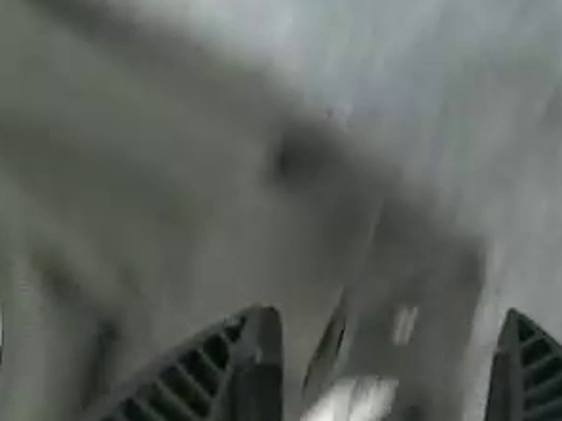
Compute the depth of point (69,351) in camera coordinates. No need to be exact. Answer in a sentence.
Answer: The camera depth at point (69,351) is 8 inches.
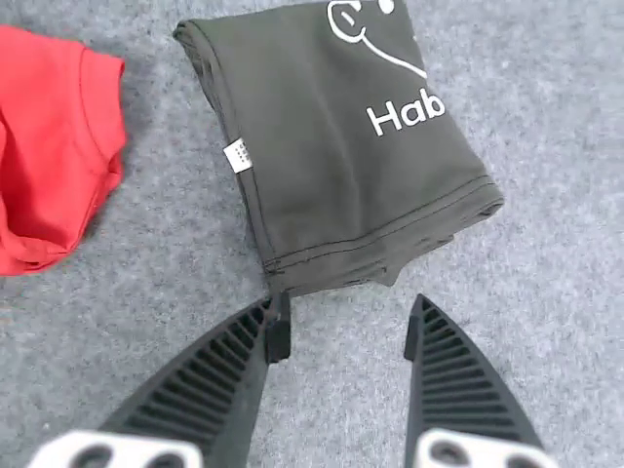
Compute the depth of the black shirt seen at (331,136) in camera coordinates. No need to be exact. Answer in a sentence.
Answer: The camera depth at the black shirt seen at (331,136) is 10 inches.
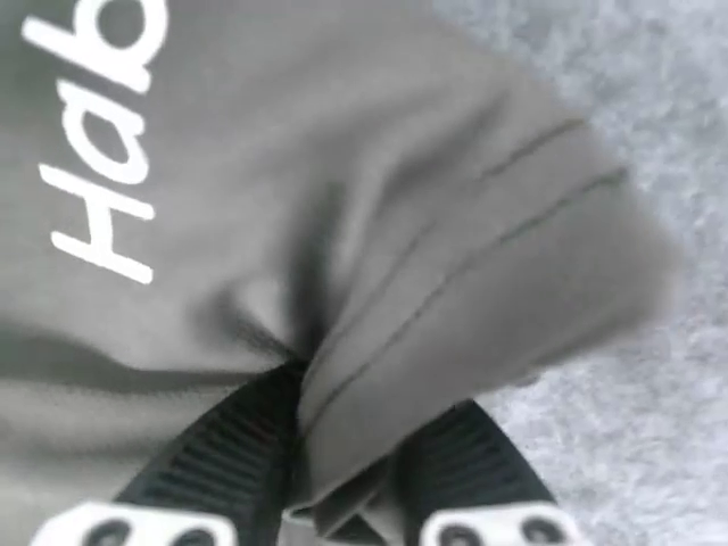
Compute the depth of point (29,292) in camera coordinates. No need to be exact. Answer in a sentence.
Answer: The camera depth at point (29,292) is 4 inches.
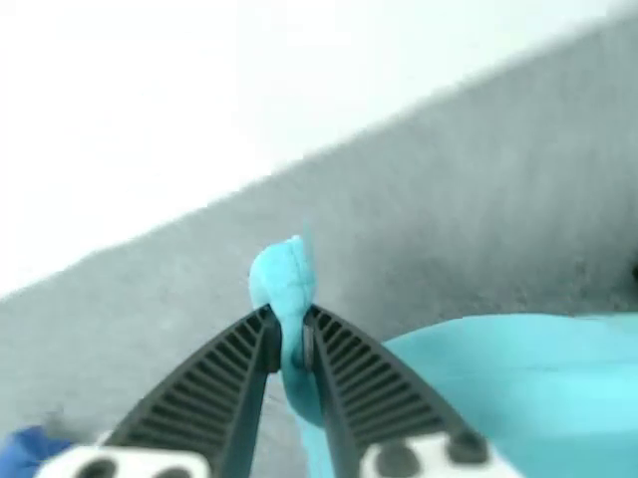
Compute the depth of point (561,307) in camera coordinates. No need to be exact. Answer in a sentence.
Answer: The camera depth at point (561,307) is 15 inches.
